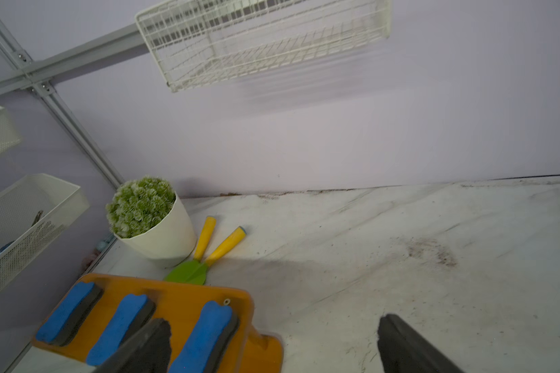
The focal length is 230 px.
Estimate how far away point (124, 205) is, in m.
0.438
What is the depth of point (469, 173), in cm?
45.1
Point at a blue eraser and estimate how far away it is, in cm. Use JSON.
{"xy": [193, 368], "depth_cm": 20.1}
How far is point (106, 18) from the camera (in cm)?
42.5
